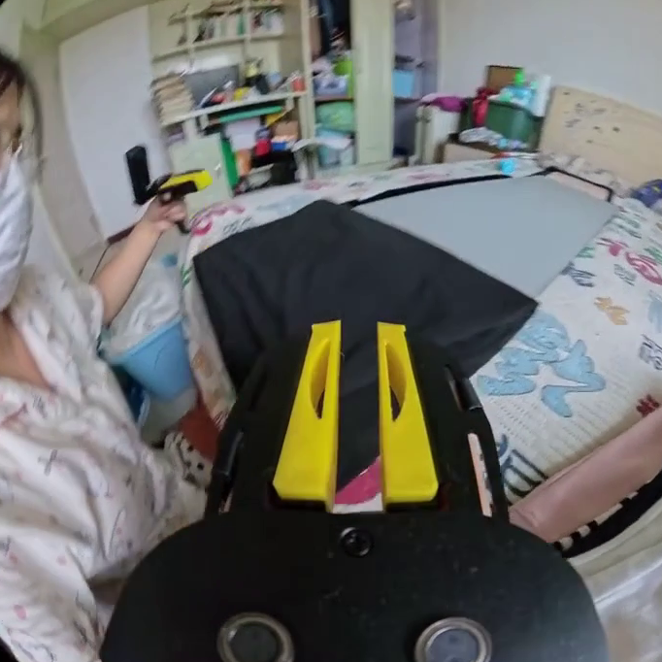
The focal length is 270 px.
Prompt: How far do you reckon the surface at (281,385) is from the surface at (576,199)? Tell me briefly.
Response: They're about 59.5 in apart.

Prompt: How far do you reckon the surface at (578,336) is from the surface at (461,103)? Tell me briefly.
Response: They're about 112.3 in apart.

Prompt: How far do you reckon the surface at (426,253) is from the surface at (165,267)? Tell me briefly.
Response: They're about 43.4 in apart.

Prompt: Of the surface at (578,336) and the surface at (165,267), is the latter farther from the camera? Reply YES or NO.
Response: YES.

